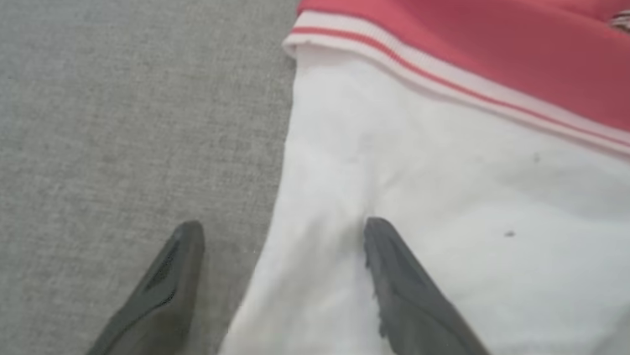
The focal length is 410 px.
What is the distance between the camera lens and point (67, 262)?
0.094 metres

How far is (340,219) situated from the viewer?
0.103 m

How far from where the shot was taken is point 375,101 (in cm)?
12.2

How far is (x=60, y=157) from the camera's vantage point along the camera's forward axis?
0.354ft

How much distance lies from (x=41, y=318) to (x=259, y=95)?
8.5 centimetres

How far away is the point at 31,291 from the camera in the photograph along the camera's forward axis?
0.089 m

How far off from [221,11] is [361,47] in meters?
0.057

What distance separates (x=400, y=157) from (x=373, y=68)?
0.031 meters

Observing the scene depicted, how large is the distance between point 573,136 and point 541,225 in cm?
2.9

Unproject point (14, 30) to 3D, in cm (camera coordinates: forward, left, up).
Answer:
(13.4, 10.4, 5.1)

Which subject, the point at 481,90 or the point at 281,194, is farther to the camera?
the point at 481,90

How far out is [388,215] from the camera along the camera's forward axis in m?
0.108

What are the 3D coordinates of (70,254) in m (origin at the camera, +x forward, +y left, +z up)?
(0.095, 0.060, -0.019)

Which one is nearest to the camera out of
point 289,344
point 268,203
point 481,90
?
point 289,344

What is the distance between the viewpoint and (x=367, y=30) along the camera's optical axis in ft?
0.445

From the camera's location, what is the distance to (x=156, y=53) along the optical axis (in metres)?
0.135

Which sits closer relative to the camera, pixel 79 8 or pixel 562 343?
pixel 562 343

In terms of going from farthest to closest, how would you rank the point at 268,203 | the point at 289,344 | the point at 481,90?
the point at 481,90
the point at 268,203
the point at 289,344

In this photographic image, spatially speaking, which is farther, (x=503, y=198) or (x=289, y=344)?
(x=503, y=198)

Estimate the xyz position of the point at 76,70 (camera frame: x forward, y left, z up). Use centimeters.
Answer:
(12.6, 7.6, 3.4)

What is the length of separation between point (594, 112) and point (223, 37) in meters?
0.118

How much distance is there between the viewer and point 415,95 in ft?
0.419

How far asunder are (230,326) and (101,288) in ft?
0.108
